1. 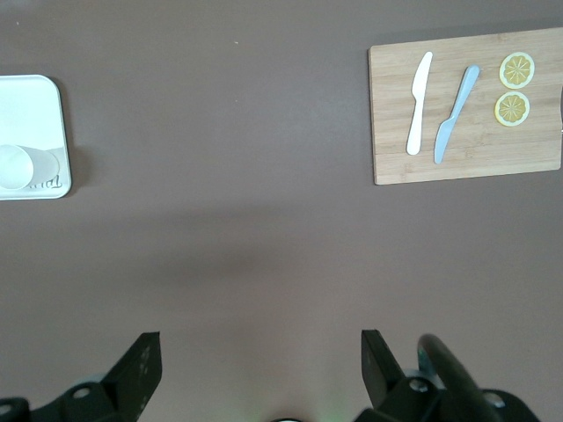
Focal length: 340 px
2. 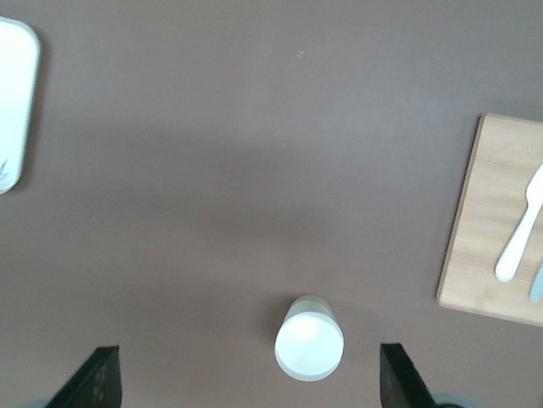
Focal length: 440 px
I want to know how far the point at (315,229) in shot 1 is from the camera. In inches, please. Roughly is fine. 25 inches
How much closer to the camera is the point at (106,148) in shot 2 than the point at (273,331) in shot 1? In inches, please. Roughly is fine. 4 inches
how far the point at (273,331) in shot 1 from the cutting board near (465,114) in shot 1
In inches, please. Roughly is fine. 21 inches
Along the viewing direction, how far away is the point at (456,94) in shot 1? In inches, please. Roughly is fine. 23 inches
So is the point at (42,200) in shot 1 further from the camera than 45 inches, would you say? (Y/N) N
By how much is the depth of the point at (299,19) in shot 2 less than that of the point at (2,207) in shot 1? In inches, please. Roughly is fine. 5 inches
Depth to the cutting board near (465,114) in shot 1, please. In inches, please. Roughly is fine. 23 inches
